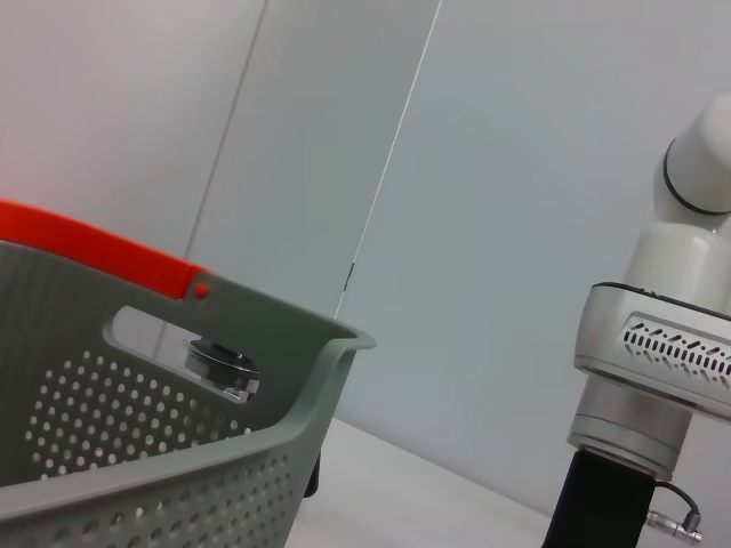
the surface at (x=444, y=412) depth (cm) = 89
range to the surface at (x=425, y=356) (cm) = 90
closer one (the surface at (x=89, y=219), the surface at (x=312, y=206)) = surface at (x=89, y=219)
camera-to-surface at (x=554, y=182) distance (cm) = 85
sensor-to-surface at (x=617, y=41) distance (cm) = 83
